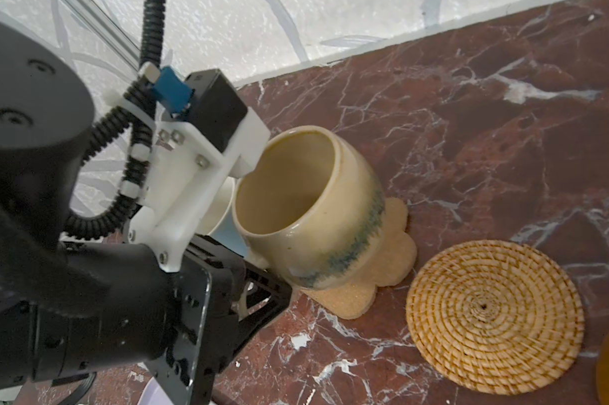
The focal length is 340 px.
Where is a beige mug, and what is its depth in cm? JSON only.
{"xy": [309, 211], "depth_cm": 19.4}
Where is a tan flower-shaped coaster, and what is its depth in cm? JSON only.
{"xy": [393, 253], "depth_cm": 30.4}
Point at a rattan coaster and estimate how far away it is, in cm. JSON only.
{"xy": [492, 314], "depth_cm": 24.1}
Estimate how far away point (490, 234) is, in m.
0.270
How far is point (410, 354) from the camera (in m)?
0.267
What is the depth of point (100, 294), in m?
0.098
